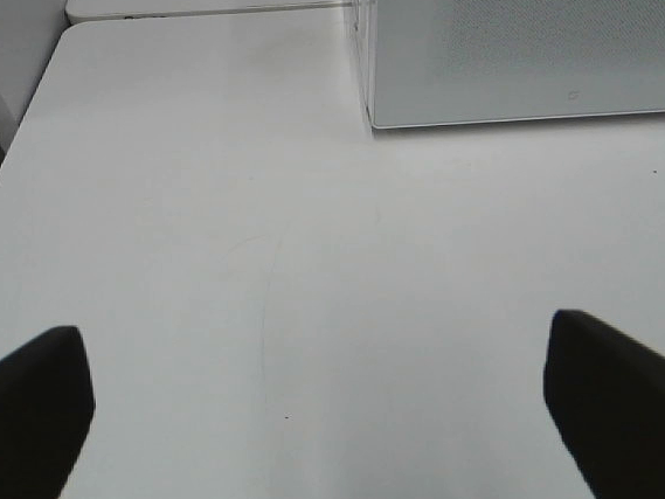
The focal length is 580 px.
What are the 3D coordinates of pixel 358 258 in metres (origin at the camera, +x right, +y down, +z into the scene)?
(0.020, 0.007, 0.455)

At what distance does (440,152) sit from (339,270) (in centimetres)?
15.8

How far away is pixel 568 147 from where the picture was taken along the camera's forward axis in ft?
1.707

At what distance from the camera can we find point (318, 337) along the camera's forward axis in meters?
0.414

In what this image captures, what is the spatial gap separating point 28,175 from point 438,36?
1.256 feet

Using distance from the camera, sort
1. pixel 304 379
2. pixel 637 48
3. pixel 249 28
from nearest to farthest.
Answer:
pixel 304 379
pixel 637 48
pixel 249 28

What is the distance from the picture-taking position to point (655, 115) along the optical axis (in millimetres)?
542

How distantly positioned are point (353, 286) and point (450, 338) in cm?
8.0

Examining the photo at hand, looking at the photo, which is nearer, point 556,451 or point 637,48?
point 556,451

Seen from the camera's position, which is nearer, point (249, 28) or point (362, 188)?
point (362, 188)

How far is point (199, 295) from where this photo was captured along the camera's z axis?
1.442ft

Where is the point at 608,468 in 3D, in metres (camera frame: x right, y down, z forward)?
(0.048, 0.038, 0.104)

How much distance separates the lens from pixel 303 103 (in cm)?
57.6

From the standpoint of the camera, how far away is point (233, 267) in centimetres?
45.4

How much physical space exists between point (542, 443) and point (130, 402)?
0.871 feet

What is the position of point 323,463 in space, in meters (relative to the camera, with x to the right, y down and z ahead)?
(-0.006, 0.131, 0.361)

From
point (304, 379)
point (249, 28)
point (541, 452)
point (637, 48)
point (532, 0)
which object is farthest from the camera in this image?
point (249, 28)

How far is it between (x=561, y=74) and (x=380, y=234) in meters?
0.206

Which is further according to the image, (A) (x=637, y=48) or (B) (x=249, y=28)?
(B) (x=249, y=28)

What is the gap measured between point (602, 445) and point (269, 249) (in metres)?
0.373

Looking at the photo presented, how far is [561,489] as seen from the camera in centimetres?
34.7

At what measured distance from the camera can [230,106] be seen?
0.578 meters

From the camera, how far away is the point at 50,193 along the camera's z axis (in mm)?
511
